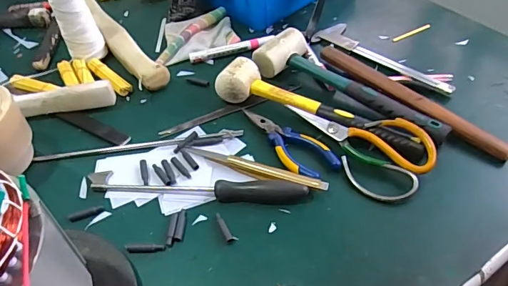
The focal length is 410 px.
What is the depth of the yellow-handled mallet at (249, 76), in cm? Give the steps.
Edge pixels: (215, 78), (423, 145)
Real size across the line of sight ≈ 28.0 cm
Apparent size = √((423 − 215)² + (145 − 78)²) = 219 px
Depth = focal length × real size ÷ apparent size = 410 × 28.0 ÷ 219 = 52.4 cm
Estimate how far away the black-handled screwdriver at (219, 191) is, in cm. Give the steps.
Edge pixels: (91, 181), (309, 194)
Real size across the line of sight ≈ 25.5 cm
Apparent size = √((309 − 91)² + (194 − 181)²) = 218 px
Depth = focal length × real size ÷ apparent size = 410 × 25.5 ÷ 218 = 48.0 cm
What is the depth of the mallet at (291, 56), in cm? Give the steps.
Edge pixels: (254, 50), (450, 127)
Real size across the line of sight ≈ 28.8 cm
Apparent size = √((450 − 254)² + (127 − 50)²) = 211 px
Depth = focal length × real size ÷ apparent size = 410 × 28.8 ÷ 211 = 56.0 cm
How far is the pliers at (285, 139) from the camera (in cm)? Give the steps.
Edge pixels: (249, 119), (338, 158)
Real size across the line of sight ≈ 12.3 cm
Apparent size = √((338 − 249)² + (158 − 119)²) = 97 px
Depth = focal length × real size ÷ apparent size = 410 × 12.3 ÷ 97 = 52.0 cm
